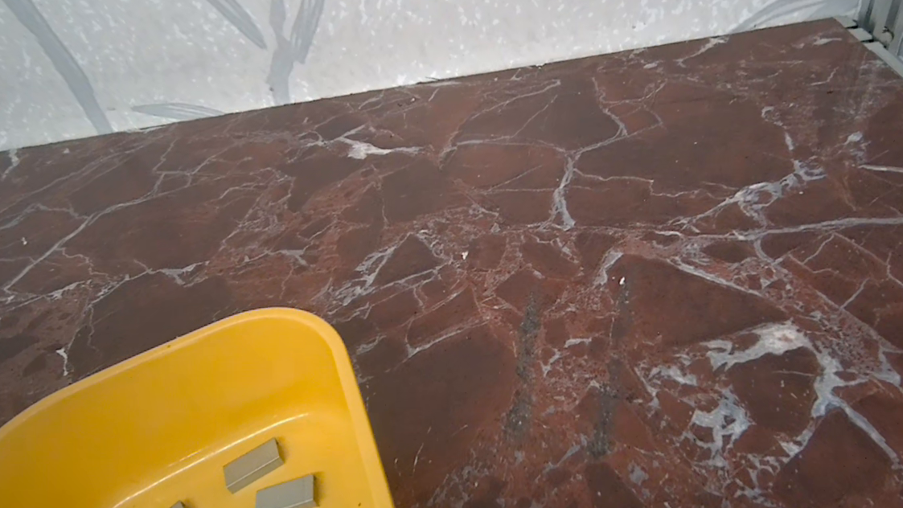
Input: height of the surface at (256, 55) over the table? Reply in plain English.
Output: Its height is 3.4 centimetres.
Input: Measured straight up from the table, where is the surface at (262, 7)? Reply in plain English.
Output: Its height is 7.5 centimetres.
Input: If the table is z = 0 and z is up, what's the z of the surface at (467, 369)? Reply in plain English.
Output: Its height is 0.0 centimetres.
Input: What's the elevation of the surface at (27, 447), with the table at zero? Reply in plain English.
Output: Its height is 5.4 centimetres.
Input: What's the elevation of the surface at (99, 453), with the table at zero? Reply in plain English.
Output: It's 3.2 centimetres up.
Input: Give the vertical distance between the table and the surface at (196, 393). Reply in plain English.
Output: It's 3.8 centimetres up.
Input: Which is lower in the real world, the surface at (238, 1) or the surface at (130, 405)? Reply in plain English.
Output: The surface at (130, 405) is lower.
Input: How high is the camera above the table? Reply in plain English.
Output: The camera is at 23.8 centimetres.
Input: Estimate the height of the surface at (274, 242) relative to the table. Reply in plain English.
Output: It's 0.0 centimetres up.
